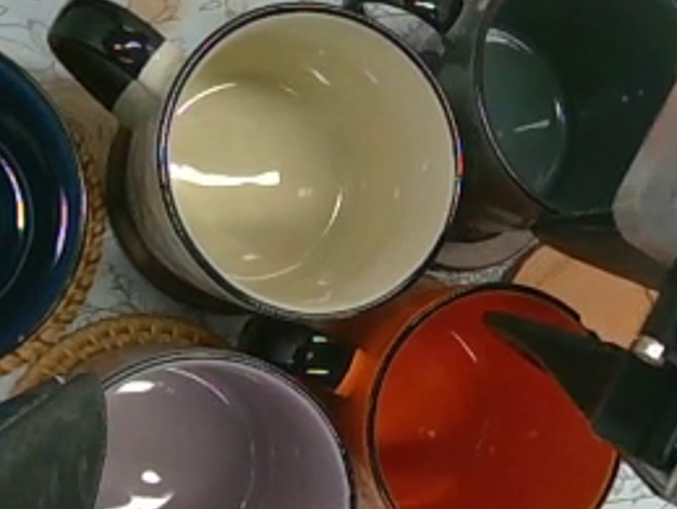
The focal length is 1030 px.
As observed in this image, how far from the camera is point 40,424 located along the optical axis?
129 millimetres

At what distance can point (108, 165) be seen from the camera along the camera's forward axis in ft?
1.17

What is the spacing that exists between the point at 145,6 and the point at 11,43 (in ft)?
0.15

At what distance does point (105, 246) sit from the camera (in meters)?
0.36

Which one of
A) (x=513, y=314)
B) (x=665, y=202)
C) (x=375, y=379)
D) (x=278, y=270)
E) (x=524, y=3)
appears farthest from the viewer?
(x=278, y=270)

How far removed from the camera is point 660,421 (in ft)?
0.66

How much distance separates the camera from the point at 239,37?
0.29m

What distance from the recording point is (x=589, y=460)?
32.6cm

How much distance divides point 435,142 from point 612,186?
0.304 feet

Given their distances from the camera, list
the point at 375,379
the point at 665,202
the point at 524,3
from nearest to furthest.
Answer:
the point at 665,202, the point at 375,379, the point at 524,3

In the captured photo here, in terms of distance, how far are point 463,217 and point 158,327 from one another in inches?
4.44

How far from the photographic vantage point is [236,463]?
0.36 m

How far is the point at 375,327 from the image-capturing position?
0.31 metres

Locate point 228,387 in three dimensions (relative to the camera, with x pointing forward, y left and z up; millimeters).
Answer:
(331, 35, -43)

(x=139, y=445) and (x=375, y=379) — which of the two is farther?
(x=139, y=445)

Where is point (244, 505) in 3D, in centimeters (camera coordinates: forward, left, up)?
(35.5, 3.2, -8.7)

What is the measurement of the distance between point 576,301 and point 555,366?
0.509 ft

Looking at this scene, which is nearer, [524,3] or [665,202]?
[665,202]

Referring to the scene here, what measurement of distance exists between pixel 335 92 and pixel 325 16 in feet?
0.17

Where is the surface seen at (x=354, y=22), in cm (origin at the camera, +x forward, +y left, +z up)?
(29.1, -0.5, 6.6)

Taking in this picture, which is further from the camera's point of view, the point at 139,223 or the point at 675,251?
the point at 139,223

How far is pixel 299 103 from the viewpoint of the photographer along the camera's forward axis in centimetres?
35.9

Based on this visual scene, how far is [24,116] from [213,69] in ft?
0.22
